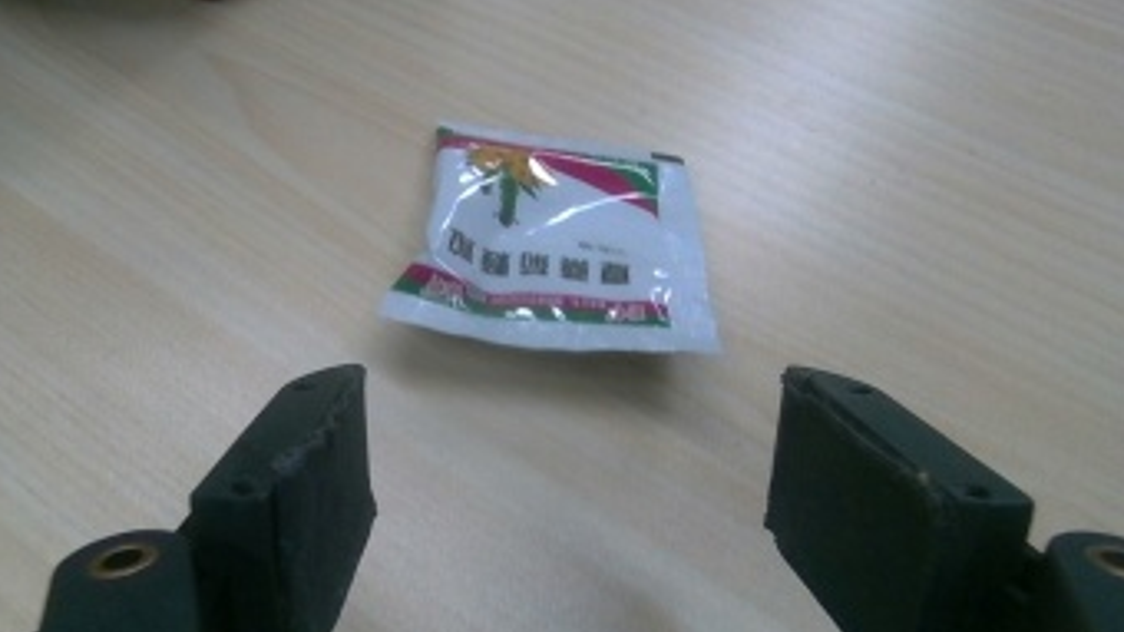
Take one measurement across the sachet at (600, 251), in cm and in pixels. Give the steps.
Physical span ≈ 6.6 cm
Edge pixels: (428, 227), (706, 266)
Span in pixels = √((706 − 428)² + (266 − 227)²) = 281 px
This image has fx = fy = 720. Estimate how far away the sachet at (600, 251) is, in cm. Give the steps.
Distance from the camera = focal length × physical span ÷ span in pixels = 720 × 6.6 ÷ 281 = 16.9 cm
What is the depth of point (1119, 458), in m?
0.16
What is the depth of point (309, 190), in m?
0.18
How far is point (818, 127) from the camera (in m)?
0.22
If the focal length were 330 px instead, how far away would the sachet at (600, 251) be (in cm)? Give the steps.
Distance from the camera = focal length × physical span ÷ span in pixels = 330 × 6.6 ÷ 281 = 7.8 cm
